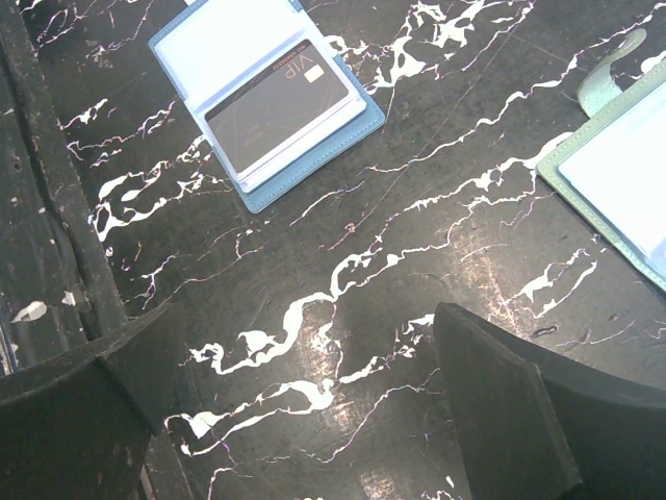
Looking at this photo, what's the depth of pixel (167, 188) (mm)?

The depth is 309 mm.

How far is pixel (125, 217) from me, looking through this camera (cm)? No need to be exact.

Approximately 31 cm.

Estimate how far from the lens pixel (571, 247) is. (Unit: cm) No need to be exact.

Its depth is about 25 cm.

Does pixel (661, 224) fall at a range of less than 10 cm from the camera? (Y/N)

N

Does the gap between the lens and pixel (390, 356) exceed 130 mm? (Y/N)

Y

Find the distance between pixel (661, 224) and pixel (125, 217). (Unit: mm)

Close to 324 mm.

